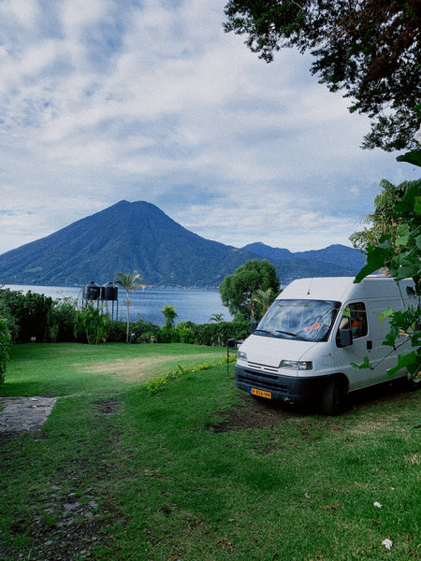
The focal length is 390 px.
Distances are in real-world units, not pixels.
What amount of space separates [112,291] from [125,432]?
77.5ft

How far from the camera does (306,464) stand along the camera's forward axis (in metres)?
4.98

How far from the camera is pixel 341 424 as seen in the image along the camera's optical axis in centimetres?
645

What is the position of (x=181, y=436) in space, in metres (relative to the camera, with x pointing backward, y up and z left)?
(-6.27, -2.52, 0.48)

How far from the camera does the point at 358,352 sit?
292 inches

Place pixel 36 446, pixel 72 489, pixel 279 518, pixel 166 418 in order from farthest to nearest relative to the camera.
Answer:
1. pixel 166 418
2. pixel 36 446
3. pixel 72 489
4. pixel 279 518

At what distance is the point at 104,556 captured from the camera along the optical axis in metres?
3.35

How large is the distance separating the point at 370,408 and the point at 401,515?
4.16m

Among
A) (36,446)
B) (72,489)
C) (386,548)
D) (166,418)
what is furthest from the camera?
(166,418)

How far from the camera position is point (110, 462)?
17.8 ft

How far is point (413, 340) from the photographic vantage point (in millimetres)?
1028

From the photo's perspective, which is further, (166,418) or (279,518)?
(166,418)

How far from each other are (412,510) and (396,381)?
5758 millimetres

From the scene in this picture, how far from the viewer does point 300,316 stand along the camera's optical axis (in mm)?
7672

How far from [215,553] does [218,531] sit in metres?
0.33

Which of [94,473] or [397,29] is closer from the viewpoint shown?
[94,473]

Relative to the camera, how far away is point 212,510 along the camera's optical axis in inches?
160

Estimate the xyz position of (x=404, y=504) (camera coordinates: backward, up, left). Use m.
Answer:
(-3.68, -2.13, -1.84)

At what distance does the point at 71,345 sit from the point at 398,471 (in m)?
20.1

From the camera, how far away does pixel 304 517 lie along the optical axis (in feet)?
12.3

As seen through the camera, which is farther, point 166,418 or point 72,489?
point 166,418

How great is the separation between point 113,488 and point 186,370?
609 cm

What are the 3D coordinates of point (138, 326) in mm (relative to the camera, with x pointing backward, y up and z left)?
(-27328, -3264, 5045)
